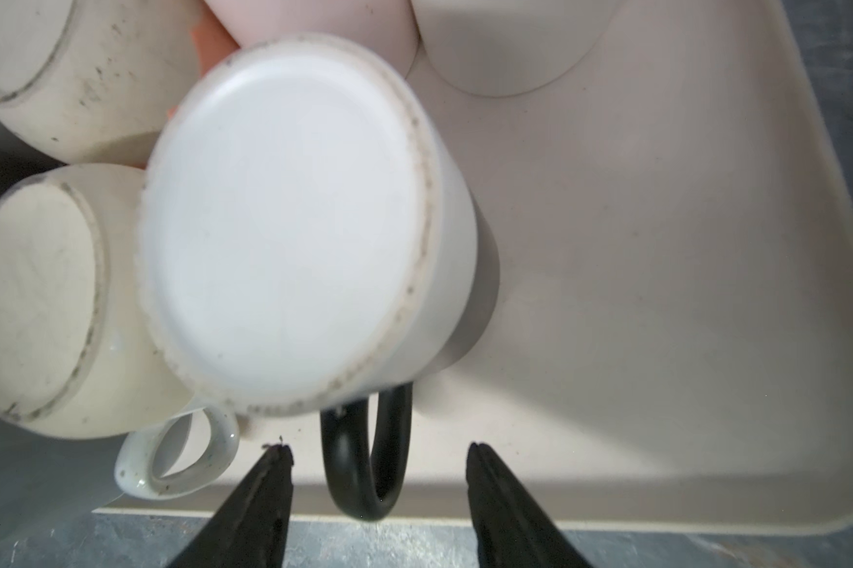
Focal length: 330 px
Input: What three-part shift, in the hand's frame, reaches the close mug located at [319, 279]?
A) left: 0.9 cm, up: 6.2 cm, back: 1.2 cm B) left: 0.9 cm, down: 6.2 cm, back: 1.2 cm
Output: A
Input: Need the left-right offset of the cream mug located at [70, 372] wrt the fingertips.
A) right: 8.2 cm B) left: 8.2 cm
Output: B
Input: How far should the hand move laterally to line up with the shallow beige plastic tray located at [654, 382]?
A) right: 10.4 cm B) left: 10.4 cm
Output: A
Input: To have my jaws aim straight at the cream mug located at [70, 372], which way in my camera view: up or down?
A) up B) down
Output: A
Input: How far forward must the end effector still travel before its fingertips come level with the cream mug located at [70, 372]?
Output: 0.6 cm.
